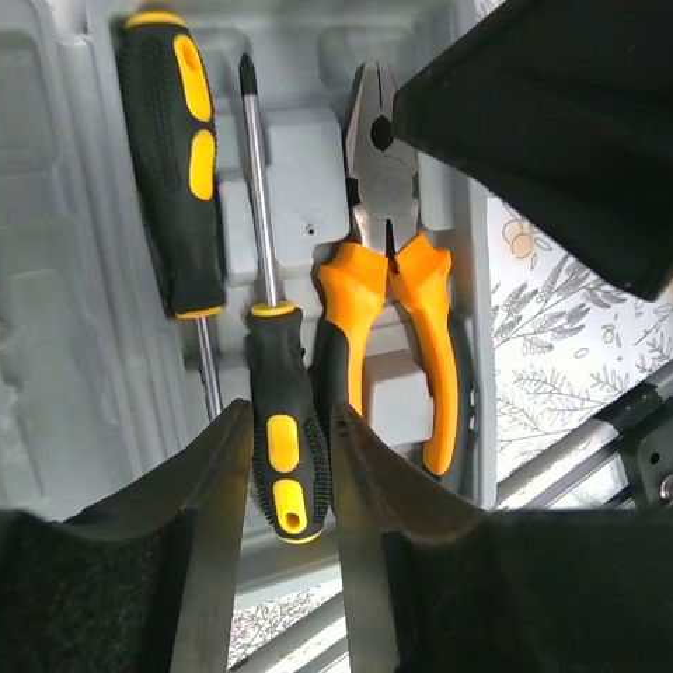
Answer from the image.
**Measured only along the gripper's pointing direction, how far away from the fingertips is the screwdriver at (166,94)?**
About 2.5 in, forward only.

